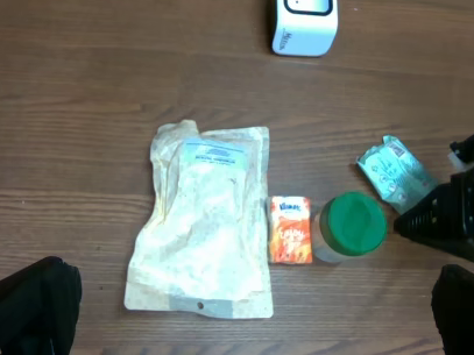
1. Suppose a bug flipped the camera feed horizontally. Would the pale pouch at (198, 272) then show up to the right or left of the packet at (289, 208)?
right
2. Ranked by vertical place in the image, with rank 1 nearest the top edge, which of the pale pouch or the packet at (289, 208) has the lower-numbered rank?
the packet
3. If this photo were rotated a full 360 degrees, would the bottle at (348, 225) end up to the right or left of the pale pouch?
right
4. From the camera's view, which way would the packet at (289, 208) have to be slid to move it toward the gripper, right or left?
left
5. Would cropping away the left half of this picture keep the bottle at (348, 225) in view?
yes
6. If you convert top-origin pixel y to y-up coordinates using y' = height - y, which has the smaller y', the pale pouch or the packet at (289, 208)?
the pale pouch
